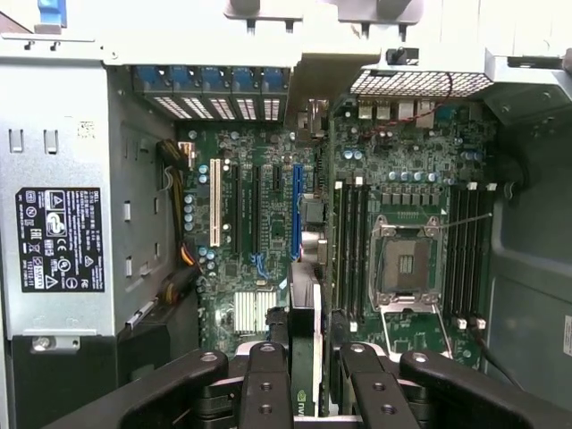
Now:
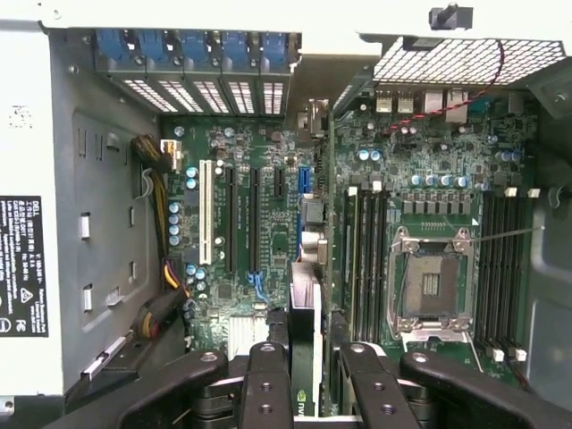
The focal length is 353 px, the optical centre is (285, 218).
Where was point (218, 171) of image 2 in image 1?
[225, 168]
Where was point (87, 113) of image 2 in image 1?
[128, 124]
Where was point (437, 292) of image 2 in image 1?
[411, 271]
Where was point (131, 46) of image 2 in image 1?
[162, 72]
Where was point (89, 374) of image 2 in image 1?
[131, 324]
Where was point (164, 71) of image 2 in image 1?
[187, 91]
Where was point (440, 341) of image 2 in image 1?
[413, 313]
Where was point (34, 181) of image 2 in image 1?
[95, 177]
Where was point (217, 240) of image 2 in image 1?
[225, 227]
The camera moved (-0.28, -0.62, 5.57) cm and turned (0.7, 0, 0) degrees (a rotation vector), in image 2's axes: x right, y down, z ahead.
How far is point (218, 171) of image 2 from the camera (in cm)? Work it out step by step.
In image 1: (225, 168)
Lens distortion: small
Without the rotation = (225, 168) rotated by (-0.7, 0, 0) degrees = (225, 172)
Parallax in x = 225 - 218 = 7 px, too small to triangulate
Depth ~ 29.1 cm
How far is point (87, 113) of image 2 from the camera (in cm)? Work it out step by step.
In image 1: (128, 124)
Lens distortion: small
Without the rotation = (128, 124) rotated by (-0.7, 0, 0) degrees = (128, 129)
Parallax in x = 128 - 87 = 41 px
Pixels from centre = 128 - 285 = -157 px
Depth = (focal length * move right - pixels from centre * move ahead) / parallax = (353 * (-0.28) - (-157) * 5.57) / 41 = (-98.84 - (-874.49)) / 41 = 775.65 / 41 = 18.9 cm
